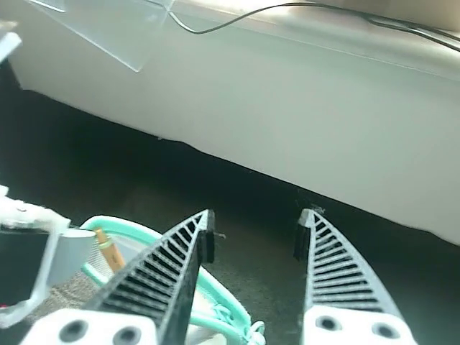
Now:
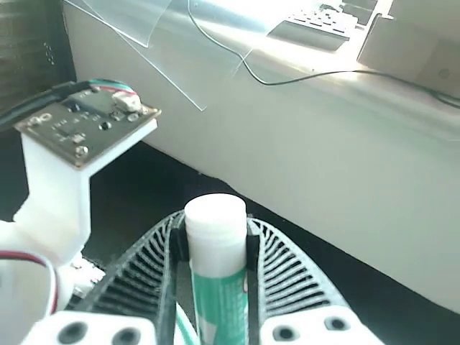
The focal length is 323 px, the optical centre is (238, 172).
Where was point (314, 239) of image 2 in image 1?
[279, 184]
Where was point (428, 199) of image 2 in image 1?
[375, 126]
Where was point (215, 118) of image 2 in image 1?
[158, 79]
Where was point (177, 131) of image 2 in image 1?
[124, 99]
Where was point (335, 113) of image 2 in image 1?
[272, 53]
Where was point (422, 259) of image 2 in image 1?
[380, 185]
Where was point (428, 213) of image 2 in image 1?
[377, 140]
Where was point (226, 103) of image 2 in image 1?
[164, 60]
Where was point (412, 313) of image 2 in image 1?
[377, 236]
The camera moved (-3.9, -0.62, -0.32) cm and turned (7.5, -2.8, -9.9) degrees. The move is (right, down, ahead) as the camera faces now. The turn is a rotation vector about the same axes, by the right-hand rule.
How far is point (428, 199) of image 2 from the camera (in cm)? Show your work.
Same point in image 1: (375, 126)
Lens distortion: small
Corrected for the turn = (375, 126) rotated by (-7.5, 2.8, 9.9) degrees = (396, 194)
Shift in x = 396 - 428 = -32 px
Pixels from centre = 396 - 238 = 158 px
Depth = (focal length * move right - pixels from centre * move ahead) / shift = (323 * (-3.9) - 158 * (-0.32)) / (-32) = (-1259.7 - (-50.56)) / (-32) = -1209.14 / (-32) = 37.8 cm
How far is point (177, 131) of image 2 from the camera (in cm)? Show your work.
Same point in image 1: (124, 99)
Lens distortion: small
Corrected for the turn = (124, 99) rotated by (-7.5, 2.8, 9.9) degrees = (154, 127)
Shift in x = 154 - 177 = -23 px
Pixels from centre = 154 - 238 = -84 px
Depth = (focal length * move right - pixels from centre * move ahead) / shift = (323 * (-3.9) - (-84) * (-0.32)) / (-23) = (-1259.7 - 26.88) / (-23) = -1286.58 / (-23) = 55.9 cm
